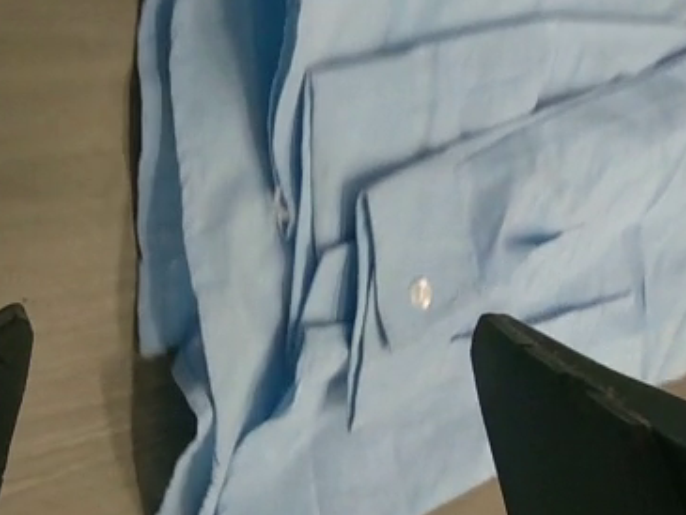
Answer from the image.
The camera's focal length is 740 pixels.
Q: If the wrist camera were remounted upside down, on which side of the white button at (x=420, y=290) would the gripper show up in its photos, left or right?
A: Right
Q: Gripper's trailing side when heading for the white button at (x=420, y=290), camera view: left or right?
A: Left
